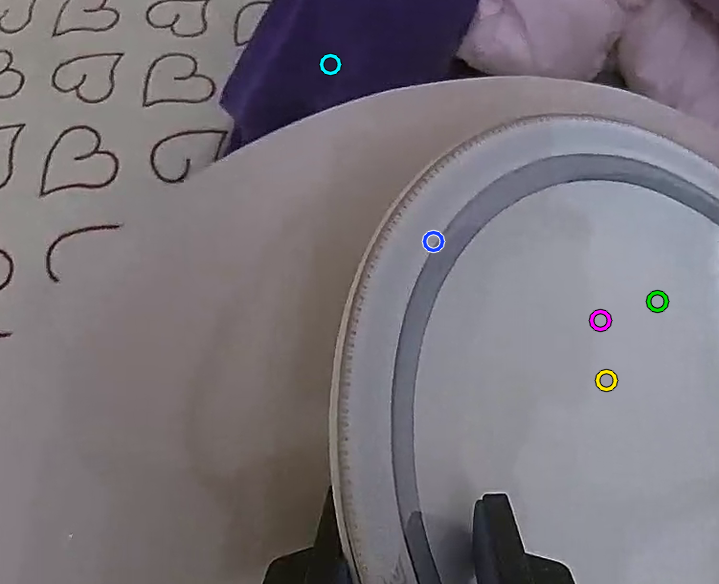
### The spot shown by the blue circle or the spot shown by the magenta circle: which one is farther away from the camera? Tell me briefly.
Farther: the spot shown by the magenta circle

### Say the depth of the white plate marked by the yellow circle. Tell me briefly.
About 5.7 inches from the camera.

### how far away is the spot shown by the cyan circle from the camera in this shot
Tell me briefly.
Looks like 14.8 inches.

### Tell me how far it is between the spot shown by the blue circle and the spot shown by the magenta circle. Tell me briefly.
roughly 2.1 inches

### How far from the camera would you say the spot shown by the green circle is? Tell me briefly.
6.1 inches or so.

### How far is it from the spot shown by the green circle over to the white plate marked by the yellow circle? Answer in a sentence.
It comes to 1.2 inches.

